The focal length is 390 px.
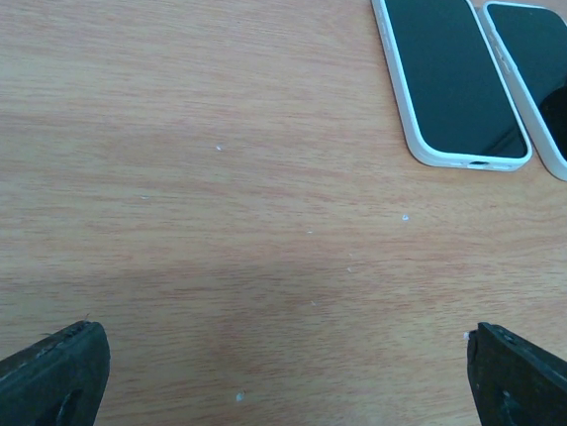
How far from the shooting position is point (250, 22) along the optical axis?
0.23 m

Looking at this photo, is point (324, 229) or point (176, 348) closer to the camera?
point (176, 348)

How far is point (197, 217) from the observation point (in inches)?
6.76

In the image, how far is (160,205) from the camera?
17.0 cm

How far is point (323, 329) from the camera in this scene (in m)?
0.16

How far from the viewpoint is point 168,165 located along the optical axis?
0.589ft

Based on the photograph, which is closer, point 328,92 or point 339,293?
point 339,293

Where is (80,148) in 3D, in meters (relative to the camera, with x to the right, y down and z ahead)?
(-0.091, -0.029, 0.174)

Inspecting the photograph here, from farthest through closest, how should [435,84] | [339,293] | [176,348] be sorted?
[435,84], [339,293], [176,348]

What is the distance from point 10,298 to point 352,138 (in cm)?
17.1

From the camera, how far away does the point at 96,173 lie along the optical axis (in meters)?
0.17

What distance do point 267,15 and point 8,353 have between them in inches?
8.64

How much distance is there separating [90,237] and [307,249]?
9.2 cm

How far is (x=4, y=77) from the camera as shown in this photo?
180mm

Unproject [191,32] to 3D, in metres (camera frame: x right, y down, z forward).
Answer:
(-0.053, -0.103, 0.220)

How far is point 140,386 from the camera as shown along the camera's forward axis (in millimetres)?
139

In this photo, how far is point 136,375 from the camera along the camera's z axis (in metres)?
0.14

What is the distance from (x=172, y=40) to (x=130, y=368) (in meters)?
0.17

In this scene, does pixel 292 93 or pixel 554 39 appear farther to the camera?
pixel 554 39

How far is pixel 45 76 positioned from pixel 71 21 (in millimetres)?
41

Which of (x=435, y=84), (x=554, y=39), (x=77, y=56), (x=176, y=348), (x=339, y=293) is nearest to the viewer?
(x=176, y=348)

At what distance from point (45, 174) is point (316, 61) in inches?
6.19

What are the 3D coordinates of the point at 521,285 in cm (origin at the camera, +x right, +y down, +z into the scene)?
(12.1, 3.7, 19.4)
